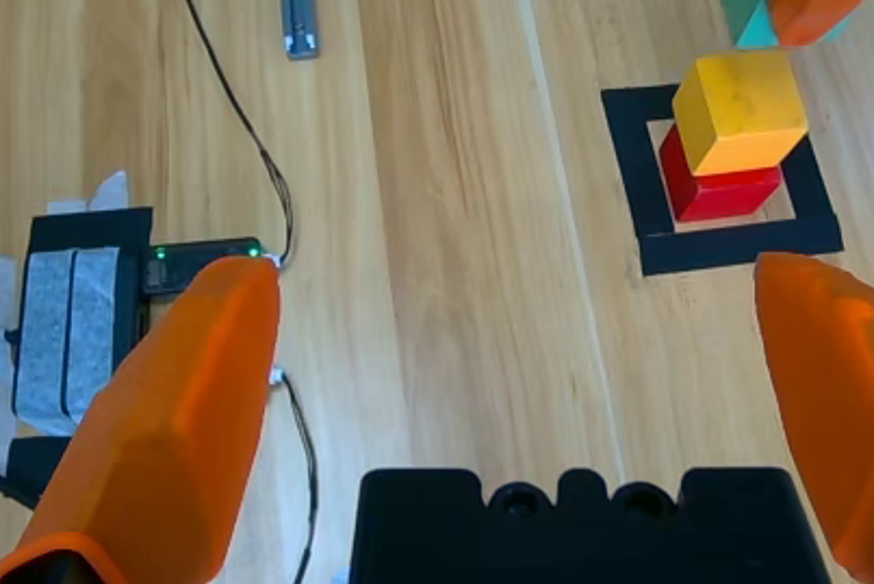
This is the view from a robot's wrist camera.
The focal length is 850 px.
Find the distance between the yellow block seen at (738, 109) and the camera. 13.8 in
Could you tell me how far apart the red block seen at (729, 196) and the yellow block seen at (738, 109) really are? 2.2 in
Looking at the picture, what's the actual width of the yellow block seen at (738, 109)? 2.0 in
